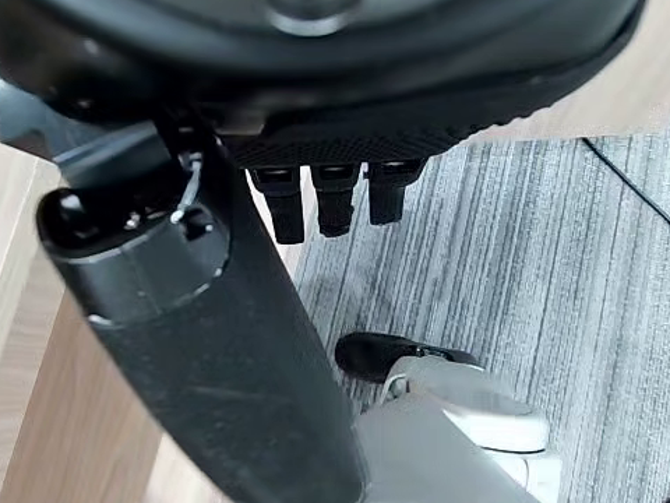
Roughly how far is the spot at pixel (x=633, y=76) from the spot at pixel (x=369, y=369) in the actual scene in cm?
42.6

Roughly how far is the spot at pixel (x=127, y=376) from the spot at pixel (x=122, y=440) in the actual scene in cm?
59.4

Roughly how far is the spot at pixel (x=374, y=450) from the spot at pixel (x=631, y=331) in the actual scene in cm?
51.5

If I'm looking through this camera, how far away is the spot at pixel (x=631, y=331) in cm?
57.9

